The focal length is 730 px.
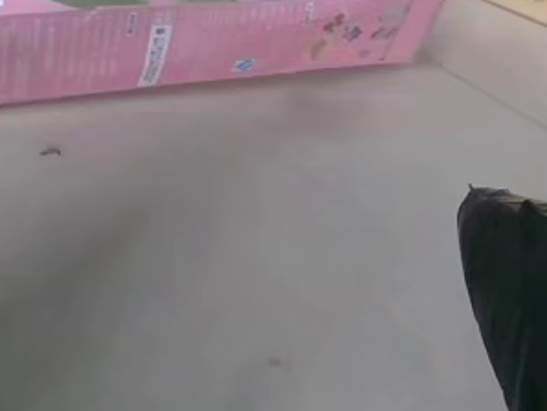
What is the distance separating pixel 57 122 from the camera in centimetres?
27.6

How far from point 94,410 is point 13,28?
0.132m

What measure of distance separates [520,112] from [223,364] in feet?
0.734

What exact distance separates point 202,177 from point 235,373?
0.084 meters

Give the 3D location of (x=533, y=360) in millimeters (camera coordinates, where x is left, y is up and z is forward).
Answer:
(-28, -17, 89)

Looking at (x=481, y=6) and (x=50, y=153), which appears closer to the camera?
(x=50, y=153)

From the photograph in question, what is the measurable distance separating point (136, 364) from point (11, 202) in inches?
2.92

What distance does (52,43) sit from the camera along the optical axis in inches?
10.01

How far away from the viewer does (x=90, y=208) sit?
25.2cm

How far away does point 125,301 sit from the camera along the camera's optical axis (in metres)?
0.229

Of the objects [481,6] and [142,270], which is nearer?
[142,270]

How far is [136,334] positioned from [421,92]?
0.204 m

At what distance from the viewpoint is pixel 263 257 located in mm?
261

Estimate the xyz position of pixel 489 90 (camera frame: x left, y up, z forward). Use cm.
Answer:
(-10.6, 5.8, 38.3)

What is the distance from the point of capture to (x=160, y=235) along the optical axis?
0.253 m

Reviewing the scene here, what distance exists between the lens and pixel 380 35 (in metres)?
0.340

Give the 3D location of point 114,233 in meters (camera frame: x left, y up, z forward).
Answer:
(0.055, -0.010, 0.248)

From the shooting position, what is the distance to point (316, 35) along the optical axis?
32.0 centimetres

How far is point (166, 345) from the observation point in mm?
224
